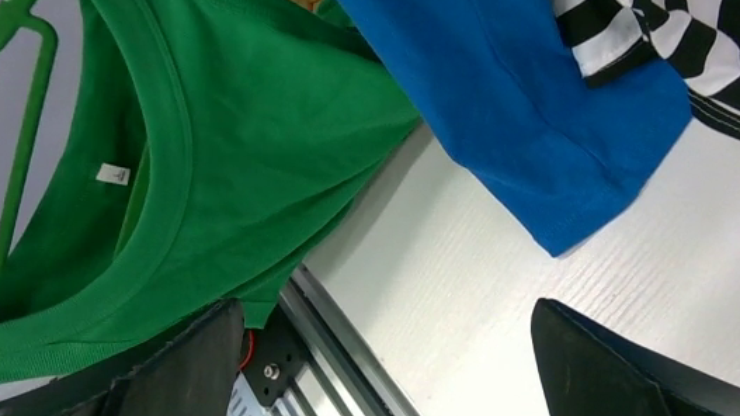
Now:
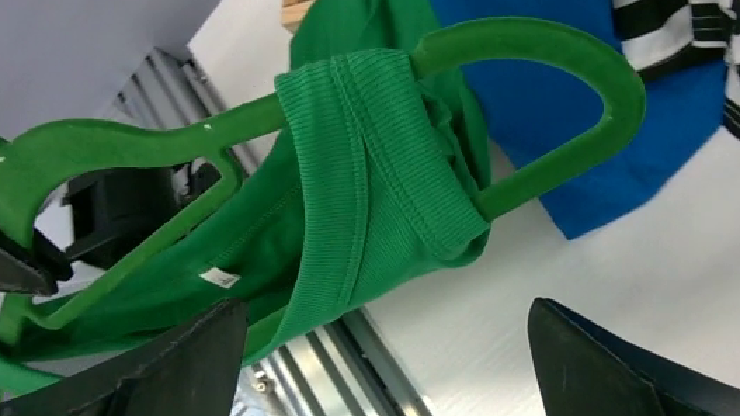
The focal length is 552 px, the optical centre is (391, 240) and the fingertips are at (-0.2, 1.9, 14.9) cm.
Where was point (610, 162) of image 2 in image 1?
[582, 169]
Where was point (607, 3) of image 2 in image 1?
[549, 13]
